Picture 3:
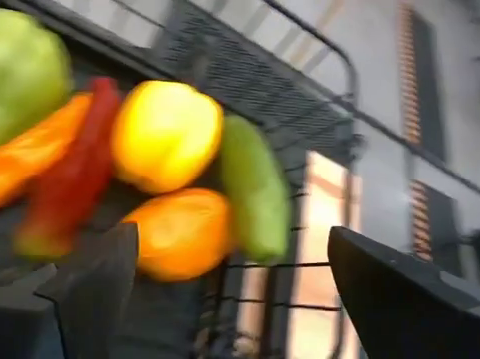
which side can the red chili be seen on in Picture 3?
left
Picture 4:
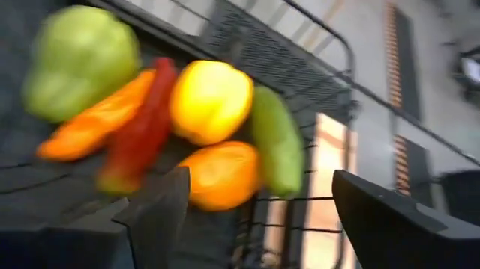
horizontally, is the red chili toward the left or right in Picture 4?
left
